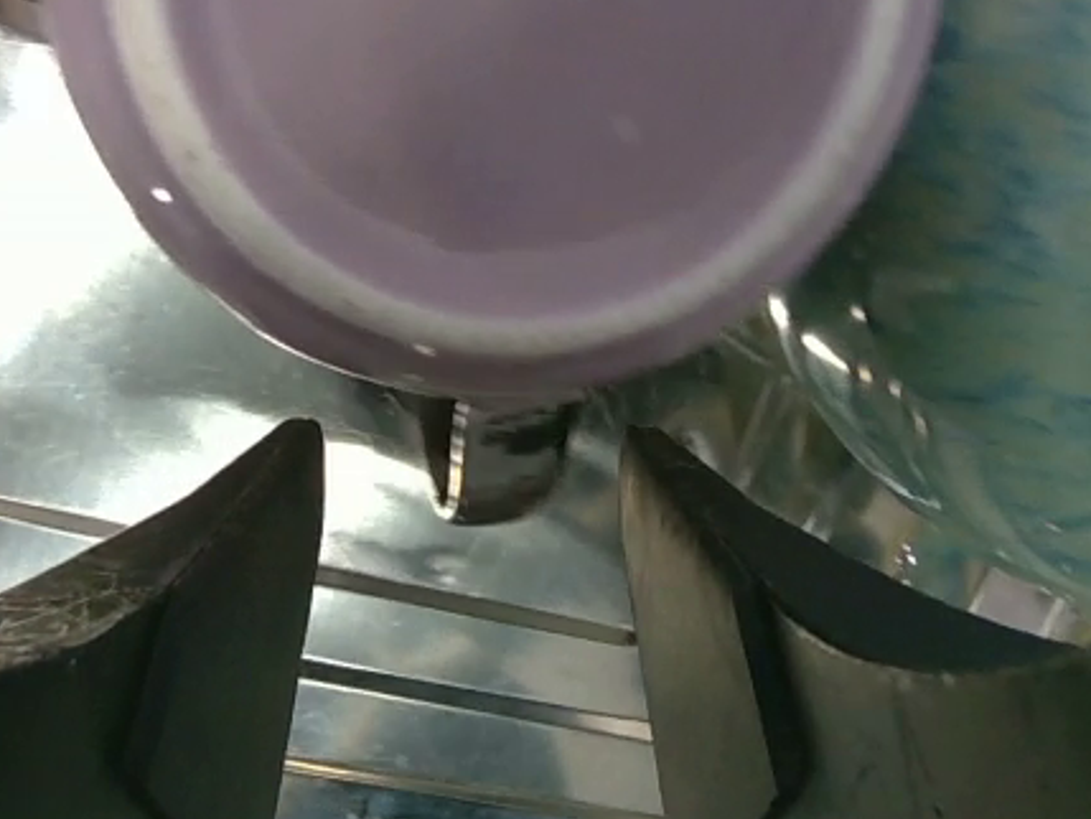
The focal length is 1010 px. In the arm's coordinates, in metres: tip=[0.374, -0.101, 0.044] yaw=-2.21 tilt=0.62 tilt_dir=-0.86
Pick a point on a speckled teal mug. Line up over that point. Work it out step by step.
Speckled teal mug: pixel (1051, 329)
Spot straight below the gripper: (471, 445)
Gap right in the picture ≈ 0.061 m
Gap up in the picture ≈ 0.027 m
Picture right, in the arm's axes = (cos(yaw), sin(yaw)) = (cos(-2.21), sin(-2.21)) = (-0.597, -0.803)
Picture up, in the arm's axes = (-sin(yaw), cos(yaw)) = (0.803, -0.597)
Move = gap right * picture right + gap up * picture up = 0.061 * (-0.597, -0.803) + 0.027 * (0.803, -0.597) = (-0.015, -0.065) m
Target = tip + move = (0.374, -0.101) + (-0.015, -0.065) = (0.359, -0.166) m
Length of the move = sqrt((-0.015)^2 + (-0.065)^2) = 0.067 m
Lined up to begin with (within 0.02 m)? 0.067 >= 0.02, so no
